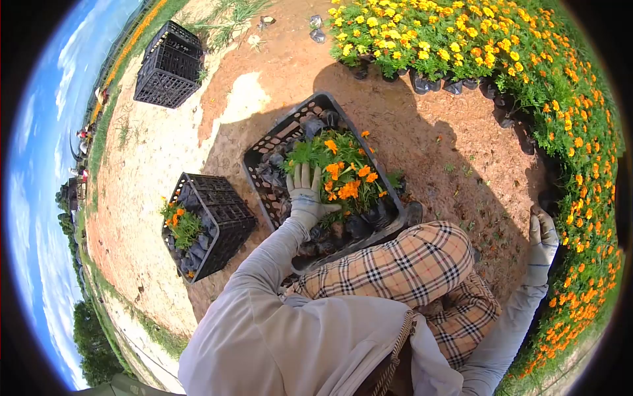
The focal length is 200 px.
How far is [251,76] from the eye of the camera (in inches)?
38.20

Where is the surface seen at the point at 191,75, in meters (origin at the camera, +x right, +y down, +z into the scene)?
(-0.942, -0.936, 1.041)

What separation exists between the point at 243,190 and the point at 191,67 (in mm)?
1139

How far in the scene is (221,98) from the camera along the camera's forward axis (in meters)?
1.05

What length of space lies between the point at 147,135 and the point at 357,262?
2372mm

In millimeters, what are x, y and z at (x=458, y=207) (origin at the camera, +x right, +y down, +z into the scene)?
(526, 14, 642)

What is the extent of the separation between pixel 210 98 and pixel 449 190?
1459mm

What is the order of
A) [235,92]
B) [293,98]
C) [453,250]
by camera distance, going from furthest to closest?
[235,92] → [293,98] → [453,250]

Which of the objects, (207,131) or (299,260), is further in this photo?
(207,131)

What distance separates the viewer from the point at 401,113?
27.94 inches

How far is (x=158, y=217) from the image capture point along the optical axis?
141.1 cm

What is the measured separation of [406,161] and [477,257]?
47.7 cm

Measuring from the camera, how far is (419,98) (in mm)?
681

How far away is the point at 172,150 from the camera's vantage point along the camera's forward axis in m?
1.28

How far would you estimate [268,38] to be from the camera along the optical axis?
3.074 feet

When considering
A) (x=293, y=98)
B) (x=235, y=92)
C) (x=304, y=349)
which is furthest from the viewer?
(x=235, y=92)

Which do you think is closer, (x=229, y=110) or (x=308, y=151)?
(x=308, y=151)

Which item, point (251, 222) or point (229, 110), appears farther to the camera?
point (229, 110)

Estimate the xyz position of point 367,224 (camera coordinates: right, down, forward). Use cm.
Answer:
(13.4, 5.8, 56.2)

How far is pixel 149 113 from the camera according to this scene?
4.877 feet

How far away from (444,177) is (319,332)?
2.312 feet

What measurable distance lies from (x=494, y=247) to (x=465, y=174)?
33.6 centimetres

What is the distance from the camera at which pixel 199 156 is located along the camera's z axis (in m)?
1.13
